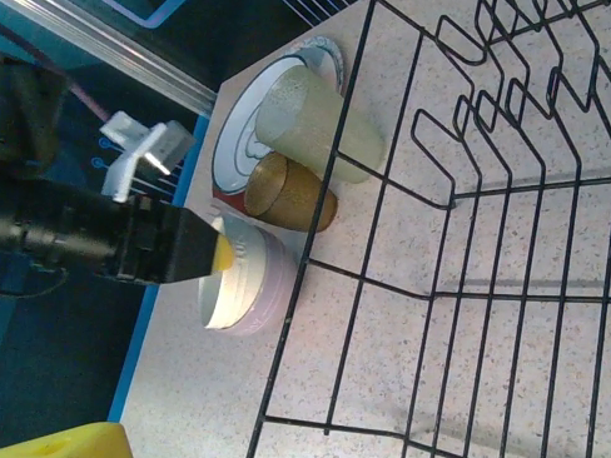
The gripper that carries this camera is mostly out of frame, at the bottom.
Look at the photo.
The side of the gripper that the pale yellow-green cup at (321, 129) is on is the left.
